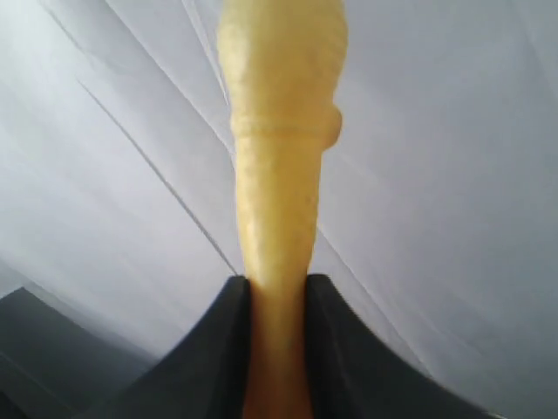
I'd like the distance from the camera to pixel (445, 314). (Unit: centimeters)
Maybe 48.7 centimeters.

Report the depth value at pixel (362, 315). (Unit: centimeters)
Close to 52.9 centimeters.

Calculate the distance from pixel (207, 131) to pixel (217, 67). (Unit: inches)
It comes to 2.8 inches.

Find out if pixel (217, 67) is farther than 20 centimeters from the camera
yes

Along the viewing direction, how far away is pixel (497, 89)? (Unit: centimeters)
Roughly 33.5 centimeters from the viewpoint.

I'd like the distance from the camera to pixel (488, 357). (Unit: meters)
Roughly 0.504 meters from the viewpoint.

